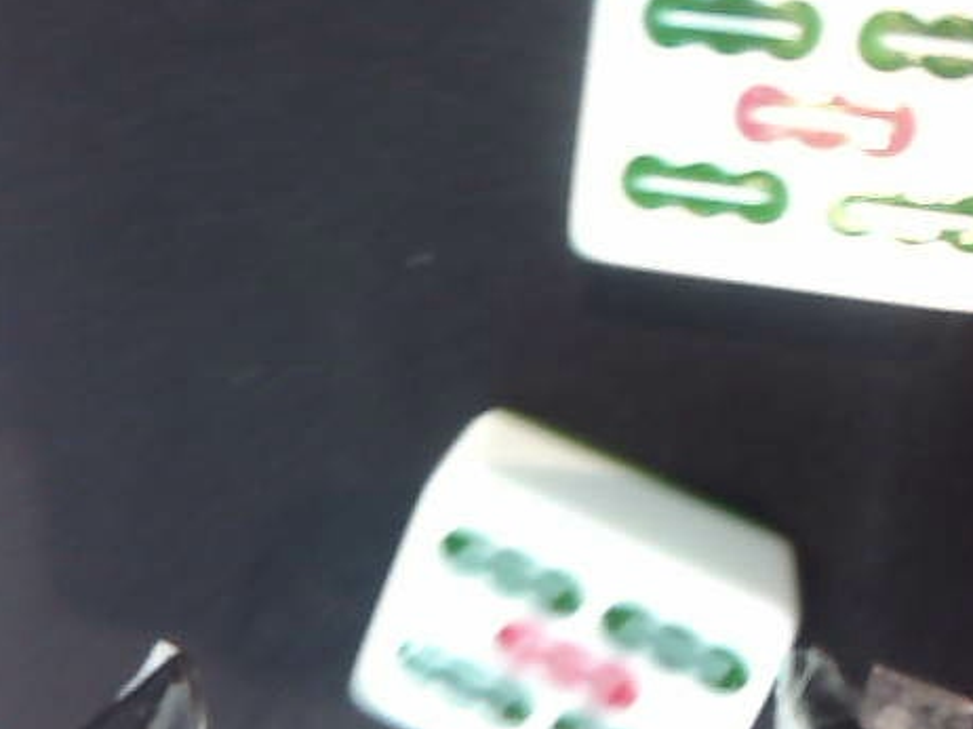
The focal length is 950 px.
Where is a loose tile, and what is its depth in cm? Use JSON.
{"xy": [576, 633], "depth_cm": 10.9}
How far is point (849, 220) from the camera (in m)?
0.093
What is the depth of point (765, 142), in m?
0.092
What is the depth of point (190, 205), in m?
0.128
